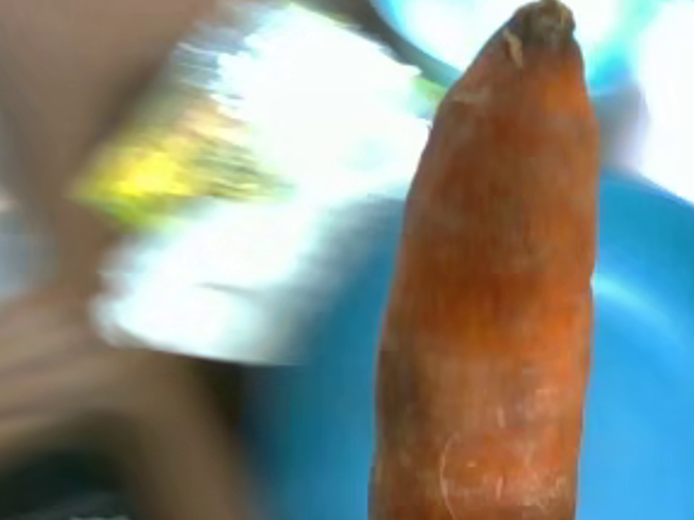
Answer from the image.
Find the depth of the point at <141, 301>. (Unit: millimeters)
311 millimeters
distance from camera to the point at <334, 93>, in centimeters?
33.7 centimeters
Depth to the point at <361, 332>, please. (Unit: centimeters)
29.9 centimeters
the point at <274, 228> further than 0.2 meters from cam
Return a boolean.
true
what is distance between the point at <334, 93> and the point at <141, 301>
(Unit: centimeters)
11.5 centimeters
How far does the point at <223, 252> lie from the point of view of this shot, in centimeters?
31.6 centimeters
